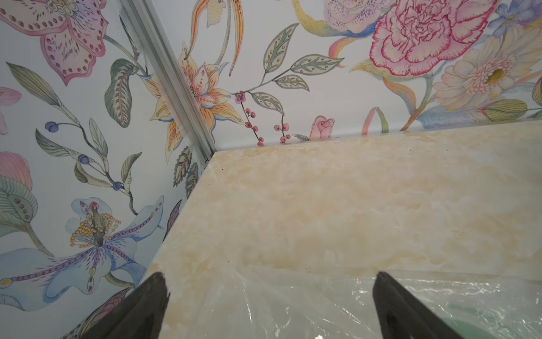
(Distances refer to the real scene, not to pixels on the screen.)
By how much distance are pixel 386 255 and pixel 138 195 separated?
0.38 meters

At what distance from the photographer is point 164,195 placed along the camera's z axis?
0.42m

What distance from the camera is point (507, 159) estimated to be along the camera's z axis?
29.4cm

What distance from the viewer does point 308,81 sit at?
0.39m

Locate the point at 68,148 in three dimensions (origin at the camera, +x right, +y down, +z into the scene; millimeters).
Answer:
(-262, -26, 274)

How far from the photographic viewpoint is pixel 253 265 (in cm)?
27.0

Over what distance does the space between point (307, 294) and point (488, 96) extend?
424 mm

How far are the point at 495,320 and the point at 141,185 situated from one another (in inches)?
18.49

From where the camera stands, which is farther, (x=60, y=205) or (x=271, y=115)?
(x=271, y=115)

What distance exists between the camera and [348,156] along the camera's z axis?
37.4 centimetres

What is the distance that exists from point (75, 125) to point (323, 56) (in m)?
0.38

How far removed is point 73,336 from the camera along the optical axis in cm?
27.0

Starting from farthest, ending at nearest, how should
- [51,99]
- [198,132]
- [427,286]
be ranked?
[198,132] → [51,99] → [427,286]

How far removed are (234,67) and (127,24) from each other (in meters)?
0.19

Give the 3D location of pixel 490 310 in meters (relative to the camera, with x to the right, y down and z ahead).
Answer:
(0.192, 0.115, 0.188)

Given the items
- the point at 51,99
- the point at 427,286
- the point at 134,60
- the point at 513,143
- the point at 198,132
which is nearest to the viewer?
the point at 427,286

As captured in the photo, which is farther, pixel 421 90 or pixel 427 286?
pixel 421 90

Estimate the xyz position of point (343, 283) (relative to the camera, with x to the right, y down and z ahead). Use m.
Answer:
(0.077, 0.114, 0.232)

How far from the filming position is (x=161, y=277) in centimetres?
9.4

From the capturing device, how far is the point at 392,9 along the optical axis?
1.003 feet

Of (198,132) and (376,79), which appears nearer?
(376,79)

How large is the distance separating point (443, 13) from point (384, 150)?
19.7 cm

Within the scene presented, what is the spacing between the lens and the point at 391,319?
0.277 feet
